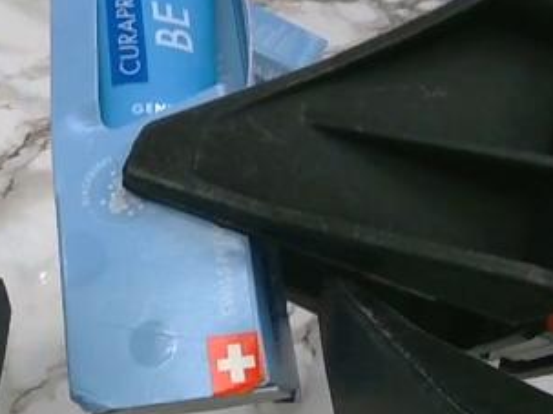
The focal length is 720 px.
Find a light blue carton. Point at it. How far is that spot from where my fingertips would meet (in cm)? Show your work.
Where the fingertips would meet: at (158, 297), depth ≈ 14.9 cm
Light blue carton: at (174, 307), depth ≈ 13.2 cm
Forward = object depth - fingertip depth = 13.2 - 14.9 = -1.7 cm
Right of the fingertips ≈ 0.4 cm
Down from the fingertips ≈ 0.0 cm
Distance = √(forward² + right² + down²) = √((-1.7)² + 0.4² + 0.0²) = 1.7 cm
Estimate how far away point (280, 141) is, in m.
0.135
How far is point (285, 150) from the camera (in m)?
0.134
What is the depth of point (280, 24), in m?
0.416
